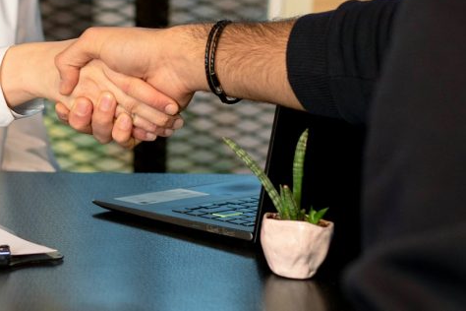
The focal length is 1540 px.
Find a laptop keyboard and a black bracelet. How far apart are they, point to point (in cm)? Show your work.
Laptop keyboard: at (226, 211), depth ≈ 146.6 cm
Black bracelet: at (211, 62), depth ≈ 155.3 cm
Difference in the image plane ≈ 14.4 cm
Depth difference = 155.3 - 146.6 = 8.7 cm
Total distance = √(difference in the image plane² + depth difference²) = √(14.4² + 8.7²) = 16.8 cm
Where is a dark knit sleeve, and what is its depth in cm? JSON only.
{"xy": [340, 56], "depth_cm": 124.1}
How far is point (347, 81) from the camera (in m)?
1.23
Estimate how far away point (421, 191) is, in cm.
84.0
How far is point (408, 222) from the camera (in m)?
0.84
